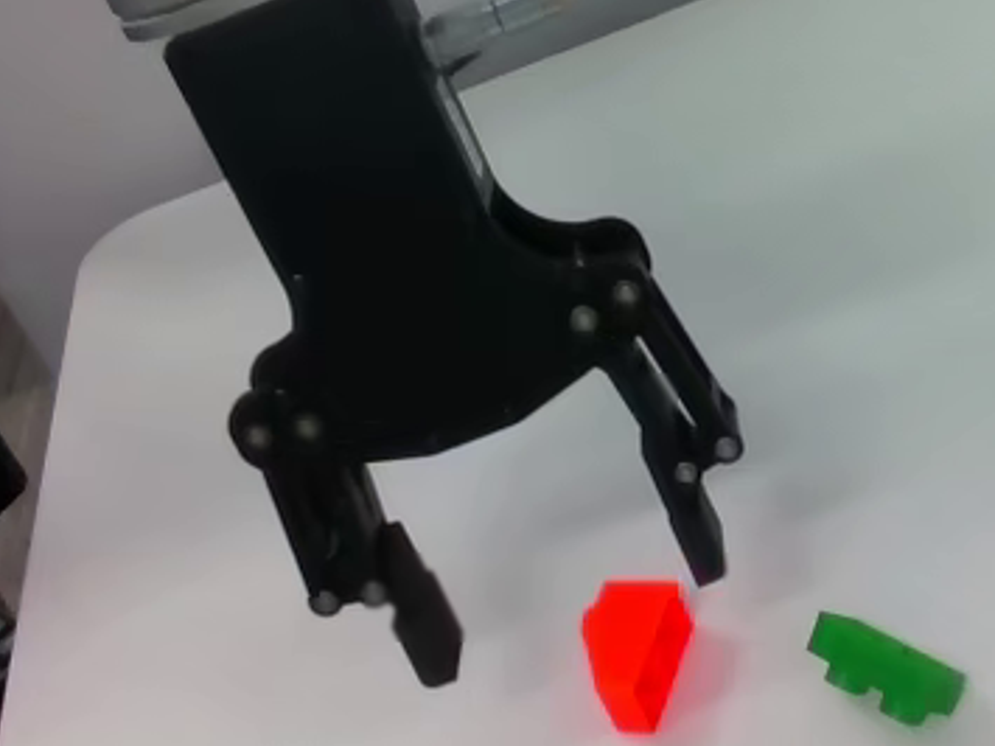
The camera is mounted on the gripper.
Could you tell me how long the red wedge block @ (634, 649) is in the real world (cm)?
3.5 cm
Compute the depth of the red wedge block @ (634, 649) in camera coordinates. (Unit: cm)
38.9 cm
need distance the red wedge block @ (634, 649) to the green block @ (889, 663)
(Unit: cm)
5.9 cm
How wide should I open the fingers to get around the red wedge block @ (634, 649) (cm)?
2.4 cm
What's the depth of the green block @ (889, 663) in this frame (cm)?
37.4 cm
